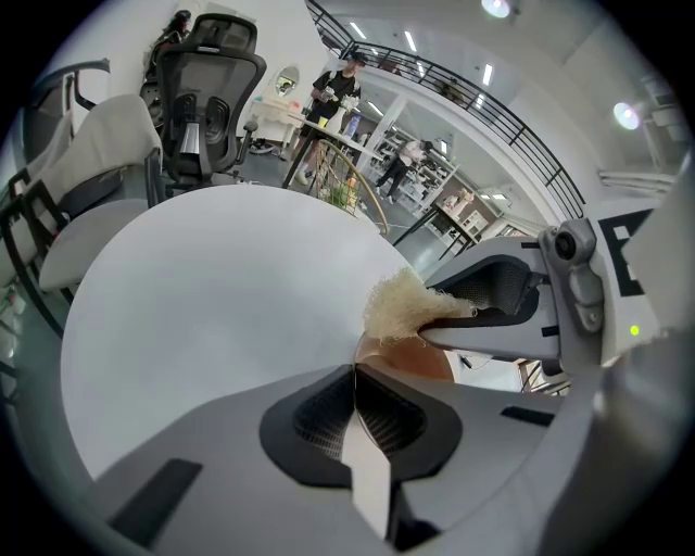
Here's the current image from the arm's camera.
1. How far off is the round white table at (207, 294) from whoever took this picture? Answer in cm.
That's 11.8 centimetres.
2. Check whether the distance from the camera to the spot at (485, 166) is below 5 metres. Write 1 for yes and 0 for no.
1
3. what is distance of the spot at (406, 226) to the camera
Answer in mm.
Somewhere near 2842 millimetres.
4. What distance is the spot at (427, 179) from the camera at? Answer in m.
I'd say 3.287 metres.
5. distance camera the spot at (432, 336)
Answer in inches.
Roughly 4.3 inches.
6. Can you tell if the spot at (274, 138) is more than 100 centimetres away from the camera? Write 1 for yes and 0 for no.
1
